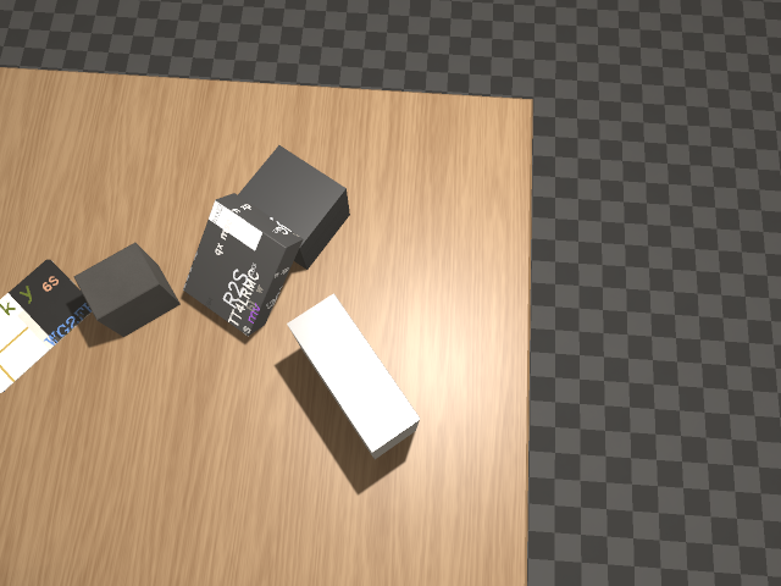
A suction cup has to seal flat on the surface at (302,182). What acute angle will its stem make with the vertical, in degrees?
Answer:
0
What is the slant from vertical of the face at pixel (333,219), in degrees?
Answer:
0
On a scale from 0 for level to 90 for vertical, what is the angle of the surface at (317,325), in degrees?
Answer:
0
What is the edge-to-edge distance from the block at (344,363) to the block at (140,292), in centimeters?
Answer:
9.2
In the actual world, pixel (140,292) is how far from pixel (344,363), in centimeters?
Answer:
14.3
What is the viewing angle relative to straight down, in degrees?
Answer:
17
